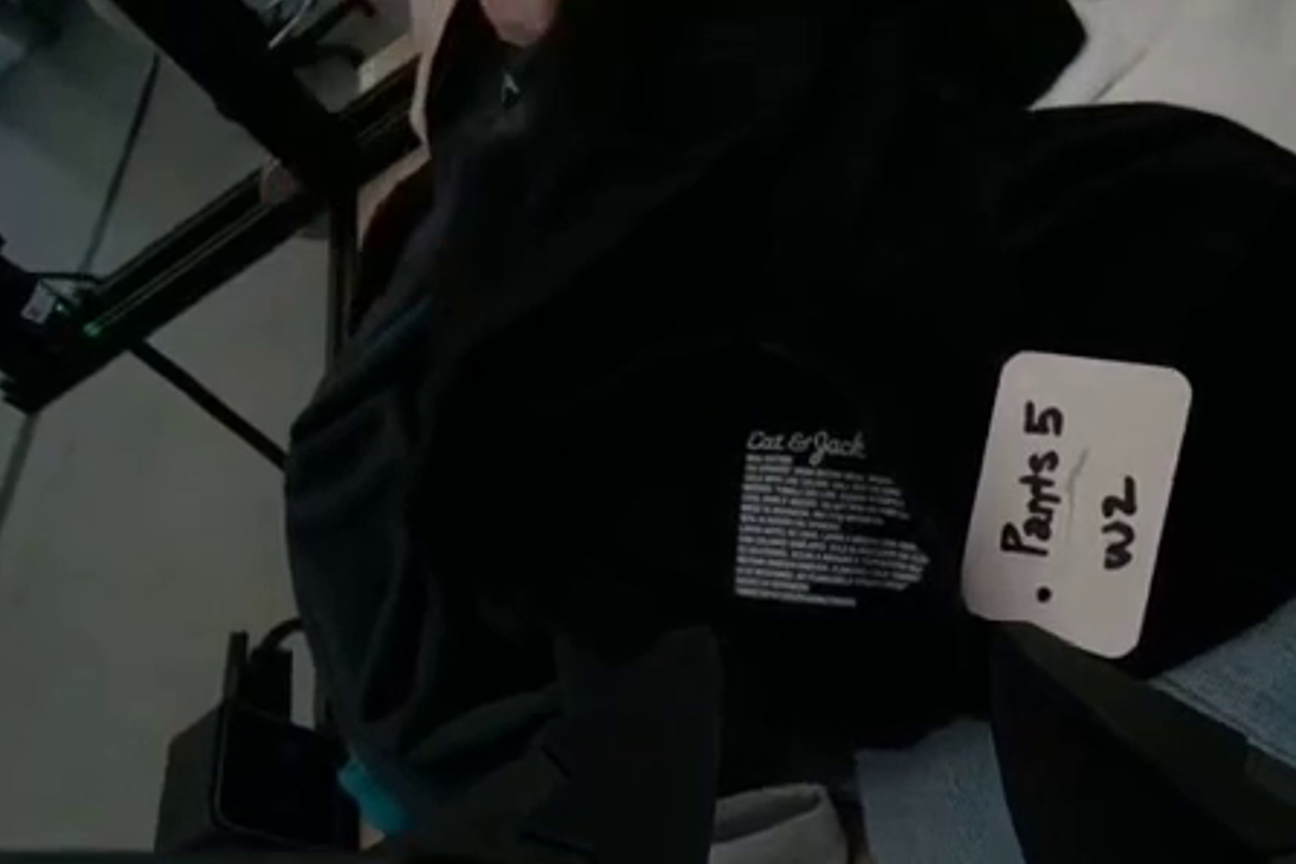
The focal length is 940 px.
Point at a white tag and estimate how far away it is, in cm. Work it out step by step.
Position in the image: (1088, 421)
Endpoints: (982, 479), (1163, 518)
Apparent size = √((1163 - 982)² + (518 - 479)²) = 185 px
True size ≈ 3.3 cm
Depth = focal length · true size / apparent size = 940 · 3.3 / 185 = 16.8 cm
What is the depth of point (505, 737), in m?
0.21
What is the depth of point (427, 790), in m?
0.22
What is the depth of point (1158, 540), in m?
0.16
